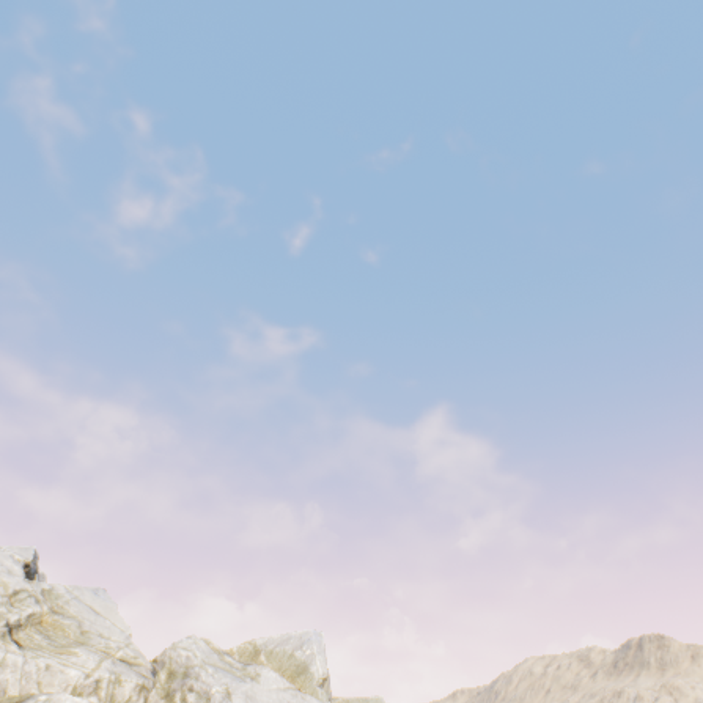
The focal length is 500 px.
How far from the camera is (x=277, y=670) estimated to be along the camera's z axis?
22531 millimetres

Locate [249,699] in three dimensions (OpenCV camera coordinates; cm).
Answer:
(-349, 1283, 1955)

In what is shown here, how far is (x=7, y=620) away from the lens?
19.7m

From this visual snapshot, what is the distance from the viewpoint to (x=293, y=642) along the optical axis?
2360 centimetres

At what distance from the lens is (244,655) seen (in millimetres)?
23371

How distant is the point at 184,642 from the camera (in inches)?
877

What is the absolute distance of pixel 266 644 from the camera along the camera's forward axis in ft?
77.7

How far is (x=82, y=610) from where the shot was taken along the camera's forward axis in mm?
23620

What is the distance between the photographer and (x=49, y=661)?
19.2m

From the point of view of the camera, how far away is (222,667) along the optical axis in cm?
2118

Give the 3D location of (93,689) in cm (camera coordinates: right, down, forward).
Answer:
(-879, 1191, 1931)
